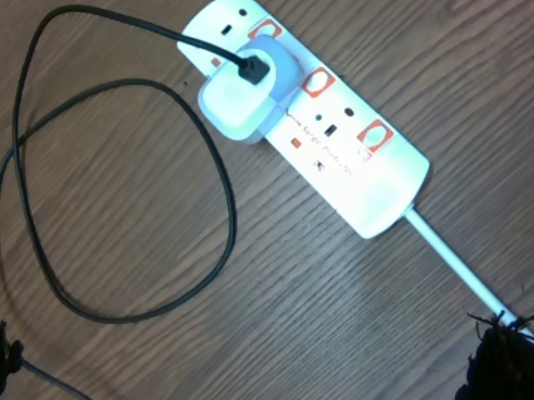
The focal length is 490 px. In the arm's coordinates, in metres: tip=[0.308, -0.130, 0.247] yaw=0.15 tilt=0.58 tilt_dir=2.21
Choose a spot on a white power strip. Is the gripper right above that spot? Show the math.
White power strip: at (331, 136)
Going straight down, the gripper lands at: (353, 248)
Gap right in the picture ≈ -0.011 m
Gap up in the picture ≈ 0.075 m
Picture right, in the arm's axes = (cos(yaw), sin(yaw)) = (cos(0.15), sin(0.15)) = (0.989, 0.149)
Picture up, in the arm's axes = (-sin(yaw), cos(yaw)) = (-0.149, 0.989)
Move = gap right * picture right + gap up * picture up = -0.011 * (0.989, 0.149) + 0.075 * (-0.149, 0.989) = (-0.022, 0.073) m
Target = tip + move = (0.308, -0.130) + (-0.022, 0.073) = (0.286, -0.057) m
Distance to move = sqrt((-0.022)^2 + 0.073^2) = 0.076 m
Lined up (within 0.02 m)? 0.076 >= 0.02, so no
